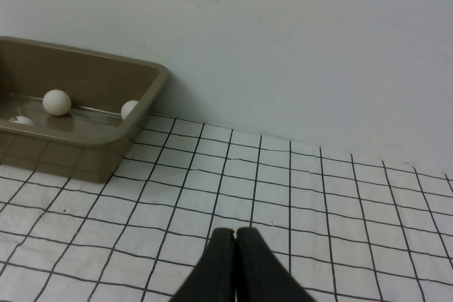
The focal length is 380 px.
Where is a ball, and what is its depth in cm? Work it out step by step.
Location: (57, 102)
Endpoints: (56, 89), (56, 115)
Size in pixels = 115 − 89 = 26 px
True size ≈ 3.9 cm
Distance = focal length × true size / size in pixels = 380 × 3.9 / 26 = 57.0 cm
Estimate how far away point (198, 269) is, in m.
0.090
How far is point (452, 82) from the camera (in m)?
0.520
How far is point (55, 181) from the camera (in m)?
0.490
